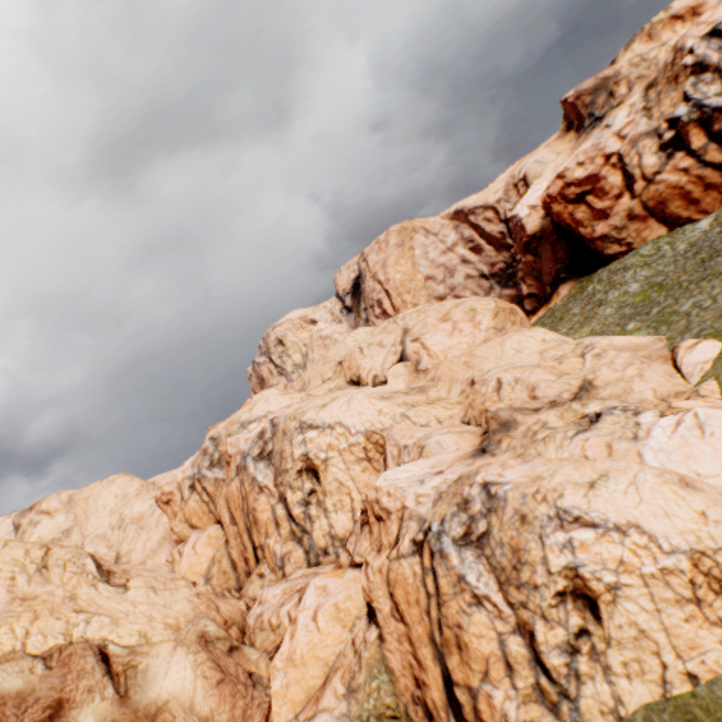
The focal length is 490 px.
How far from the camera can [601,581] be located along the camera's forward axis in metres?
16.9

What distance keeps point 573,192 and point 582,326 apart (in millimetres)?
16490

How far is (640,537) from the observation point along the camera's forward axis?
17.1 meters

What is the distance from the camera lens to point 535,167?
70459mm

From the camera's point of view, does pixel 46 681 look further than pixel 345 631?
No

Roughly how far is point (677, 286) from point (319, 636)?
36078mm

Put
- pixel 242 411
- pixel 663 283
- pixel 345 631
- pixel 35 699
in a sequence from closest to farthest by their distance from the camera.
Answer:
pixel 35 699 < pixel 345 631 < pixel 663 283 < pixel 242 411

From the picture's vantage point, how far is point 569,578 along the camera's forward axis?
1726cm

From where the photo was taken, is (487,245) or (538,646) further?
(487,245)

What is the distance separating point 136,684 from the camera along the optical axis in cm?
2081

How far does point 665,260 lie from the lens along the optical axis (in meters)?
44.9

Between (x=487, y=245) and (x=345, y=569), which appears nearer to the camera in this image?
(x=345, y=569)

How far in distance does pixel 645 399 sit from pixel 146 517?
59.0 m

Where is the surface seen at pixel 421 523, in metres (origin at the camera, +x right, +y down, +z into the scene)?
(2.71, 7.49, 22.57)

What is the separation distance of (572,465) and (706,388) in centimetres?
1118

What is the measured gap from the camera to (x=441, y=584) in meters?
19.8

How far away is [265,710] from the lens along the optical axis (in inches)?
960

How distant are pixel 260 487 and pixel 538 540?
29.1 m

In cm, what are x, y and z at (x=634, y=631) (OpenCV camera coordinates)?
(878, 877, 1638)

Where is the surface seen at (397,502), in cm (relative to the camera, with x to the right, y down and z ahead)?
(177, 723, 2498)

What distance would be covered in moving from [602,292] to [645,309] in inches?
362

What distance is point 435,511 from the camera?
22.5 meters

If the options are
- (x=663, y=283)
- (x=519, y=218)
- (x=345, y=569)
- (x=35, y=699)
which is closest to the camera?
(x=35, y=699)
